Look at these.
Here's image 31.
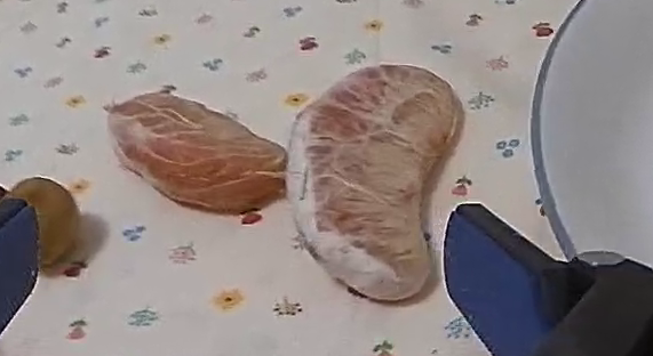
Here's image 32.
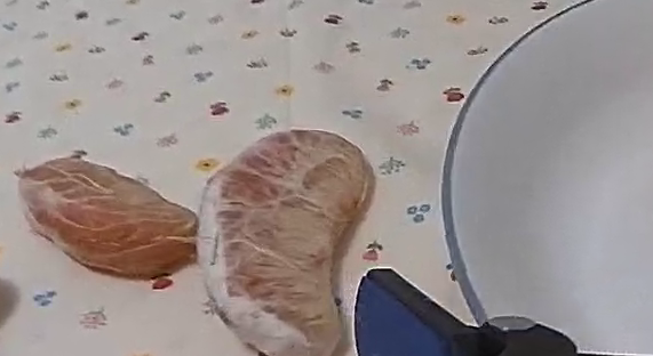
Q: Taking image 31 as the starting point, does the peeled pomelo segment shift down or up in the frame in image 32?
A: down
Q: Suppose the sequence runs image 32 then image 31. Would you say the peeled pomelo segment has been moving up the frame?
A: yes
